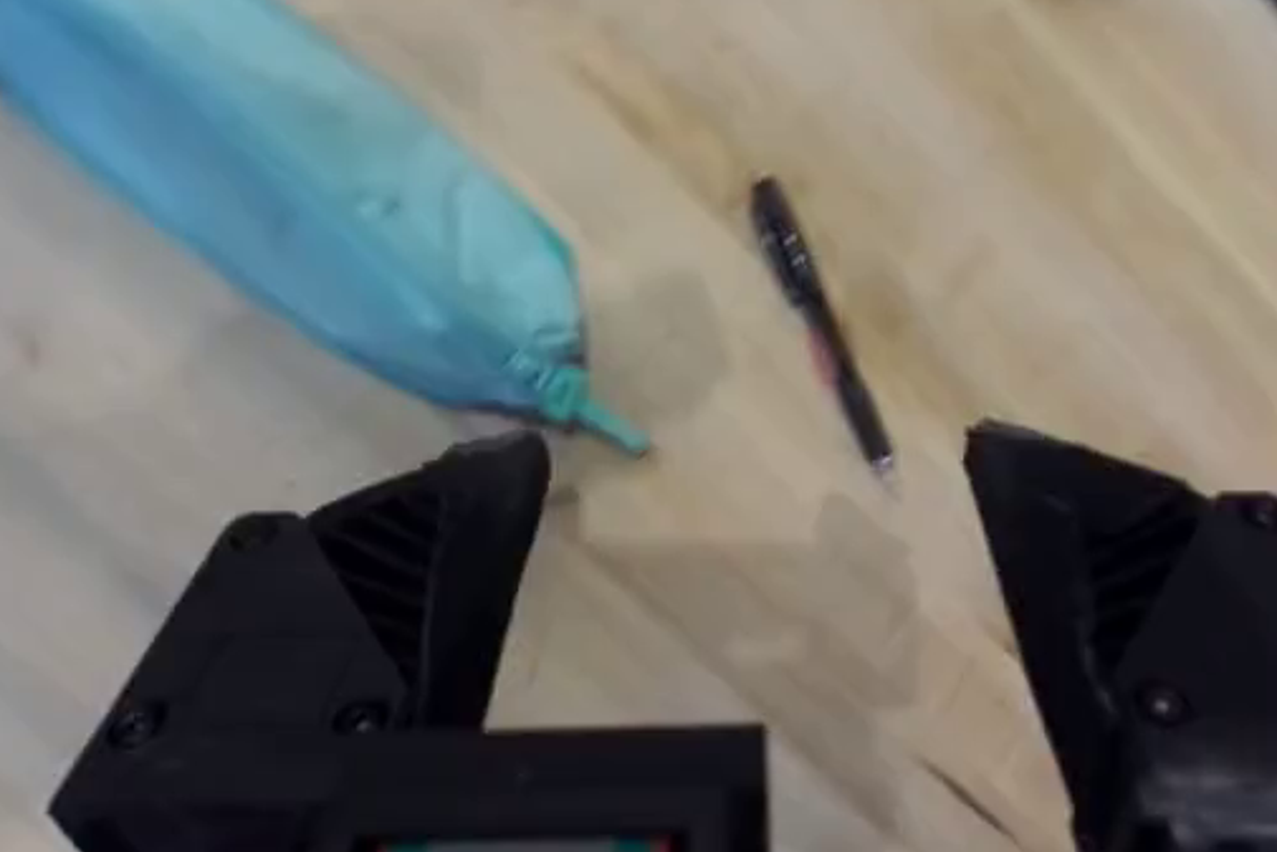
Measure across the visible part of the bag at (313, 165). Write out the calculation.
True size ≈ 8.4 cm
Endpoints: (228, 276), (378, 82)
Apparent size = √((378 − 228)² + (276 − 82)²) = 245 px
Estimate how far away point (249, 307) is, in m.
0.332
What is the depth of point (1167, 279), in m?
0.449
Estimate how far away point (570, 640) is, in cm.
35.0
